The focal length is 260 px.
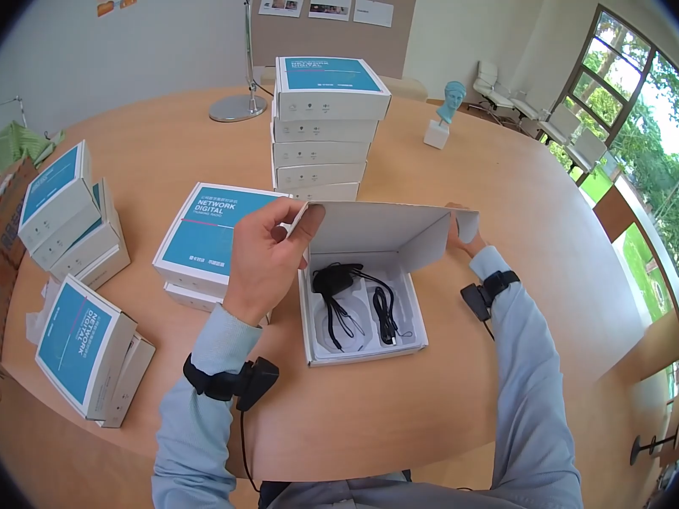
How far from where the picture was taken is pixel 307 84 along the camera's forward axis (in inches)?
13.11

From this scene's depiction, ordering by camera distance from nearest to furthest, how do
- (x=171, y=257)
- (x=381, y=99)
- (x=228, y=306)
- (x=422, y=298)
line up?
(x=228, y=306) → (x=171, y=257) → (x=381, y=99) → (x=422, y=298)

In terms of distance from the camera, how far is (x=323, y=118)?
37.0 cm

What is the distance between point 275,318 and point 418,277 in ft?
0.856

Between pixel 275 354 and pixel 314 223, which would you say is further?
pixel 275 354

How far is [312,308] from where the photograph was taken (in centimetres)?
37.2

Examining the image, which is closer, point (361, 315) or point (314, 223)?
point (314, 223)

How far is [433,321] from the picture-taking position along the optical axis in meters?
0.416

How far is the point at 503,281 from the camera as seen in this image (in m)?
0.358

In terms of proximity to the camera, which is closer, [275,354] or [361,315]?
[275,354]

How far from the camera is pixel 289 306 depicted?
399 millimetres

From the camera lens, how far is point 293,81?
1.100ft

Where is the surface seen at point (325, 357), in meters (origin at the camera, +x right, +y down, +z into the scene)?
(-0.018, 0.140, 0.334)

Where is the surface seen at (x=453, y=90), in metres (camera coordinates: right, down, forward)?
(0.323, -0.467, 0.580)

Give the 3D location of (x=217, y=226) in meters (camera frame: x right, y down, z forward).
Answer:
(-0.180, -0.041, 0.354)

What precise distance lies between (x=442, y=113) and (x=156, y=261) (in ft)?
2.657

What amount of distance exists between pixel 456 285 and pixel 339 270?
0.758 ft

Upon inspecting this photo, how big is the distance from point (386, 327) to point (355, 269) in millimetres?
112

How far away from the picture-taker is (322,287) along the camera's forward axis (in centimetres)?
43.5

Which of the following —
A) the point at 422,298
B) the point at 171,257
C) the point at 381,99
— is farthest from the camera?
the point at 422,298

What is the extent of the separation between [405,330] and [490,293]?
15.9cm

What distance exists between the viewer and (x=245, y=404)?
10.11 inches

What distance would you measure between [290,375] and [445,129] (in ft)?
2.604
